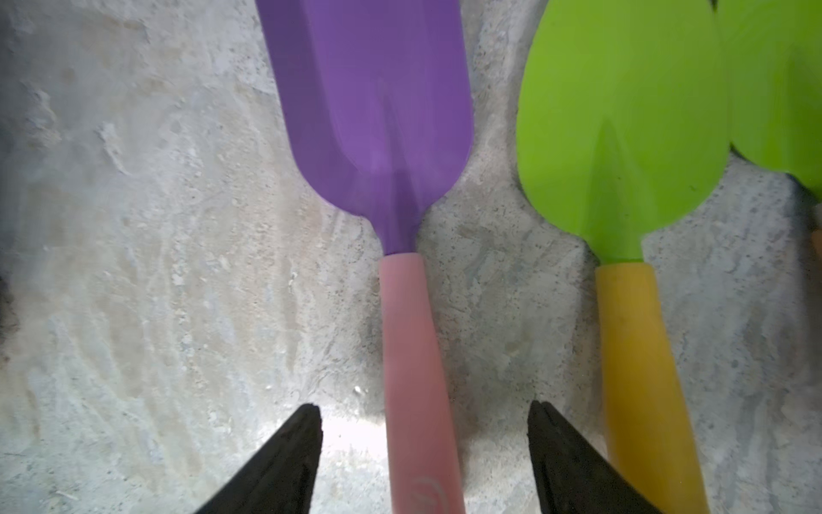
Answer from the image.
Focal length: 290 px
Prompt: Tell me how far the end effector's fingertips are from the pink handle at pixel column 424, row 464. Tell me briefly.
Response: roughly 0.012 m

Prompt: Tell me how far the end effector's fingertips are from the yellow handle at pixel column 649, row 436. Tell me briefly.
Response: roughly 0.069 m

